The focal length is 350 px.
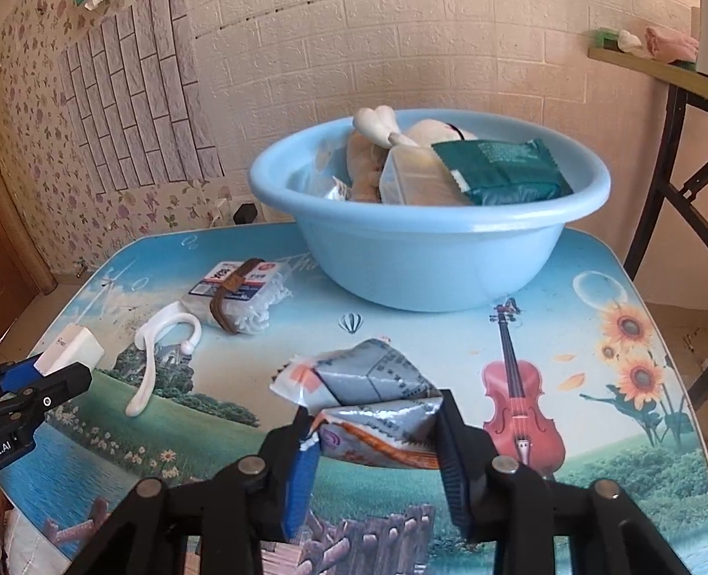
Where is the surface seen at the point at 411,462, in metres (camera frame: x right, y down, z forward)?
(0.018, 0.055, 0.101)

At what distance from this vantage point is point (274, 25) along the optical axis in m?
0.60

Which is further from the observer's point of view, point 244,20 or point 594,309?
point 244,20

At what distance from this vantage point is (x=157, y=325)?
0.23 meters

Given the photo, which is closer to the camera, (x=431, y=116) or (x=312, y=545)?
(x=312, y=545)

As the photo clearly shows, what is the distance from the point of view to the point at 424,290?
7.98 inches

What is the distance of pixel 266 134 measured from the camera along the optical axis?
78.5cm

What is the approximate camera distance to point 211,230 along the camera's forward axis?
0.39 m

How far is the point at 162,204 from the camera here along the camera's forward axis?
3.319ft

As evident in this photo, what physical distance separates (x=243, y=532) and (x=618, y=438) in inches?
7.23

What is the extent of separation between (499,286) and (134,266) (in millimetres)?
384

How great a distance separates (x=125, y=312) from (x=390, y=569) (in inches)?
12.13

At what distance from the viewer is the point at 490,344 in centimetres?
20.3

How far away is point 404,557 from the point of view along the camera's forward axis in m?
0.12

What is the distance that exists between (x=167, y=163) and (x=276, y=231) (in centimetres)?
79.4

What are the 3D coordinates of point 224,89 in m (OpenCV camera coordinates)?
(-0.323, -0.488, 0.722)

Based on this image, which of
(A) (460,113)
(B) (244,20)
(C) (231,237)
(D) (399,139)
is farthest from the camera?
(B) (244,20)

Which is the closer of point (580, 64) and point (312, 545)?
point (312, 545)

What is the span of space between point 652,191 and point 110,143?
1496 mm

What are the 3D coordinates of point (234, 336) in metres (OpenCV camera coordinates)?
(-0.085, 0.034, 0.238)

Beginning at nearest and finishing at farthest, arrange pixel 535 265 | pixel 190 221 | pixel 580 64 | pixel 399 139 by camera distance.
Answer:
pixel 535 265, pixel 399 139, pixel 580 64, pixel 190 221

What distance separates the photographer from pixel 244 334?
238 millimetres

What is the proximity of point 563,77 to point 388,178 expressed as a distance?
0.63 m
